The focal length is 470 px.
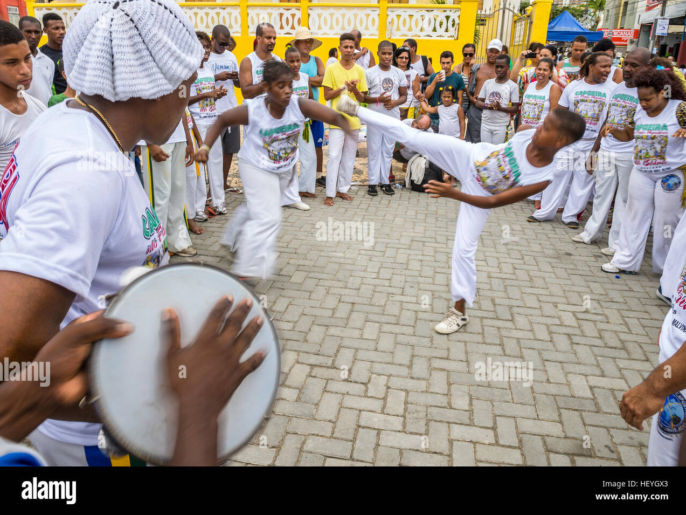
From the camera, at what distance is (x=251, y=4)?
13.7m

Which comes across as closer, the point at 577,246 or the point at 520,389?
the point at 520,389

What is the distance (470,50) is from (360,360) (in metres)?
8.04

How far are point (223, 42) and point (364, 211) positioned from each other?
3.33m

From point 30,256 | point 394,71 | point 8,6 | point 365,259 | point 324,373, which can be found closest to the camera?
point 30,256

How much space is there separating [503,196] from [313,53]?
1169cm

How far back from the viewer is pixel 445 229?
6.91 meters

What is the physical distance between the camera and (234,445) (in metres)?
1.10

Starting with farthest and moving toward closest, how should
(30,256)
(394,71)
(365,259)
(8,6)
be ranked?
1. (8,6)
2. (394,71)
3. (365,259)
4. (30,256)

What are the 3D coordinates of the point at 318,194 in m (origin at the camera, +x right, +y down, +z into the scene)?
(-0.44, -1.14, 8.53)

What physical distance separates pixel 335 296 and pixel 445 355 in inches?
54.1

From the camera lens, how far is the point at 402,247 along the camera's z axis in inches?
245

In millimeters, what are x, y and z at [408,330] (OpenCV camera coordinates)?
(601, 665, 4310)

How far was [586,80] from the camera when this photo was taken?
670 centimetres

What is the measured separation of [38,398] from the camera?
3.04ft

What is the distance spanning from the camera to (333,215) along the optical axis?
24.2ft

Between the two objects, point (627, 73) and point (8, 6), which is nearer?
point (627, 73)

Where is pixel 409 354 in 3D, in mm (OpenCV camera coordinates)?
(560, 809, 3955)

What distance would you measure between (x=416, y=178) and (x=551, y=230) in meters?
2.62

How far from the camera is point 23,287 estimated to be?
92 centimetres

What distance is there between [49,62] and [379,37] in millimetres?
9167

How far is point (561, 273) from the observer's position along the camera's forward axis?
18.3 feet

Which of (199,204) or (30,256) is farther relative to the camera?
(199,204)
